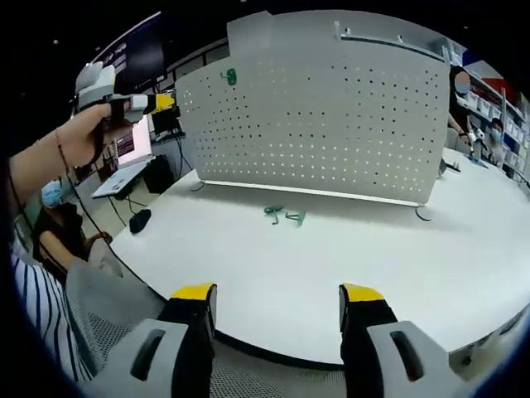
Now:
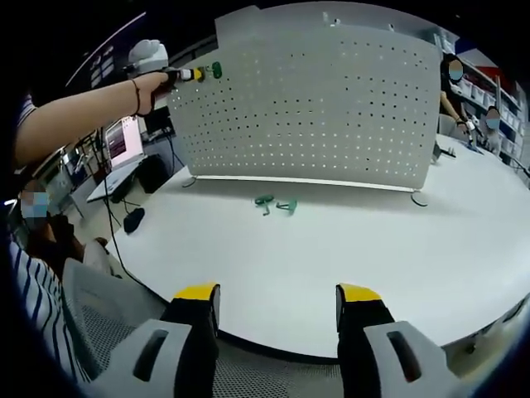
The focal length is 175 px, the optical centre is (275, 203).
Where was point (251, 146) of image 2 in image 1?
[262, 155]
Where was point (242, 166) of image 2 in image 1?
[252, 174]
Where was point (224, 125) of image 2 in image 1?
[236, 132]
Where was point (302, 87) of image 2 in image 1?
[316, 100]
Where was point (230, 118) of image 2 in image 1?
[242, 126]
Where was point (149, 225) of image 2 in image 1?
[155, 226]
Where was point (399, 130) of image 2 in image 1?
[408, 146]
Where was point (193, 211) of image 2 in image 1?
[201, 216]
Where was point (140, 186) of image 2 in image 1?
[145, 186]
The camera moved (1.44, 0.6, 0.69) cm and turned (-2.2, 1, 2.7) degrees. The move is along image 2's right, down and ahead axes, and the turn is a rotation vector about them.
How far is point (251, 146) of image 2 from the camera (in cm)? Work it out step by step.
In image 1: (262, 155)
Lens distortion: small
Without the rotation = (262, 155) rotated by (2.2, -1, -2.7) degrees = (256, 148)
Parallax in x = 256 - 251 = 5 px, too small to triangulate
Depth ≈ 42.9 cm
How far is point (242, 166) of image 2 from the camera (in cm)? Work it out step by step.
In image 1: (252, 174)
Lens distortion: small
Without the rotation = (252, 174) rotated by (2.2, -1, -2.7) degrees = (247, 168)
Parallax in x = 247 - 242 = 5 px, too small to triangulate
Depth ≈ 47.7 cm
